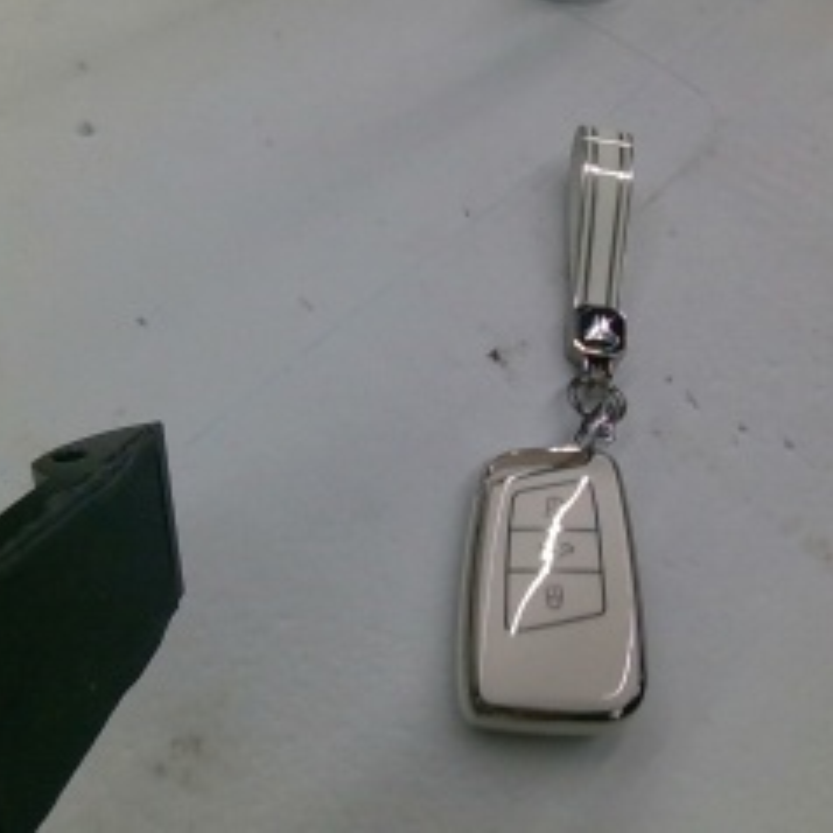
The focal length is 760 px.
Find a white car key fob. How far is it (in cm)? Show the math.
Pixel: (551, 680)
Edge pixels: (551, 449), (551, 733)
Size in pixels = 733 - 449 = 284 px
Actual size ≈ 6.5 cm
Depth = focal length * actual size / size in pixels = 760 * 6.5 / 284 = 17.4 cm
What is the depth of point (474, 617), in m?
0.167
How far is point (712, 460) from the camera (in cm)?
21.3
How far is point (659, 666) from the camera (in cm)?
18.0
